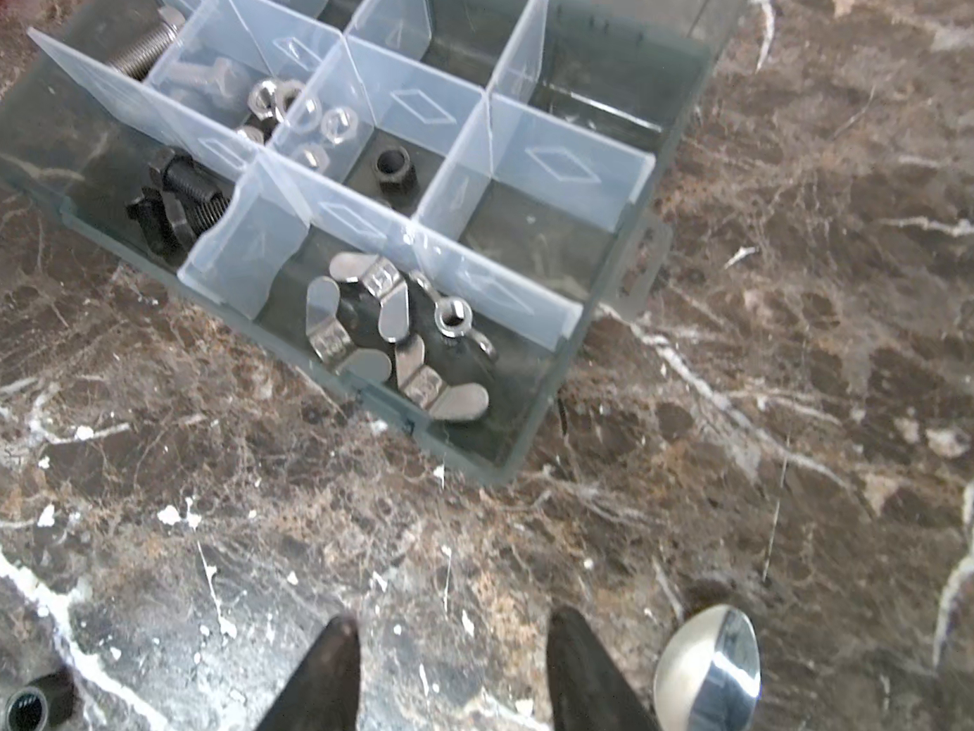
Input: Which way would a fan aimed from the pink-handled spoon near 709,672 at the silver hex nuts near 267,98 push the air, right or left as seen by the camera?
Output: Left.
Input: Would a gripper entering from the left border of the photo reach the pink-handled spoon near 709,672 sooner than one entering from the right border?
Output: No.
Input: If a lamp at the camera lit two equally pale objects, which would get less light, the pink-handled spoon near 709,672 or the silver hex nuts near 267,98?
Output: The silver hex nuts.
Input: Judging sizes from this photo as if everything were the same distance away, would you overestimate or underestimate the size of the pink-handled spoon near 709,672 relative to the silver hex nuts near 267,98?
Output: Overestimate.
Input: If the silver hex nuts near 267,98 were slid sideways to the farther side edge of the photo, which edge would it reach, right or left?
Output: Right.
